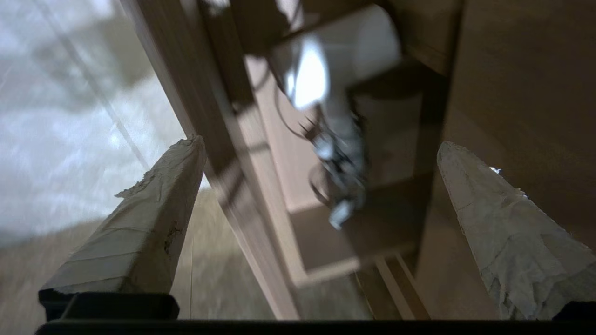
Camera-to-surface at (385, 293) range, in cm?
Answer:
51.3 cm
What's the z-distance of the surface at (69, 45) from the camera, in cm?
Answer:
50.4 cm
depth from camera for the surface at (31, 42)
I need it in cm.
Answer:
49.0 cm
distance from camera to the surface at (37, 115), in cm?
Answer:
55.8 cm
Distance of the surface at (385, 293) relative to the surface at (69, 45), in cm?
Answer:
68.7 cm
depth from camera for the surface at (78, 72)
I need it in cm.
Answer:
53.1 cm
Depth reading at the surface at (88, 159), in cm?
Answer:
63.4 cm
